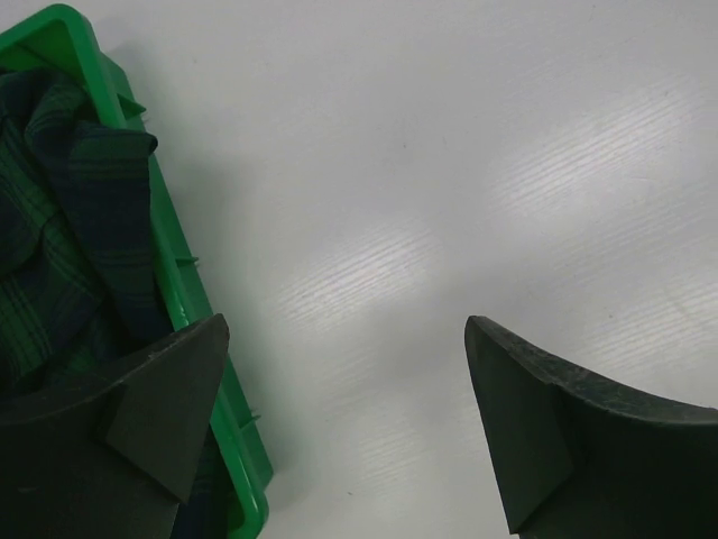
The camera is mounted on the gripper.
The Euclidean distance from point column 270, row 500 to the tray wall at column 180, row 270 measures 18 centimeters.
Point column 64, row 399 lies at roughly 8 centimeters from the camera.
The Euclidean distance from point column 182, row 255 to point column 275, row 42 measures 17 centimeters.
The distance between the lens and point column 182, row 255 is 31 centimeters.
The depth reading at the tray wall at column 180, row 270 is 30 centimeters.
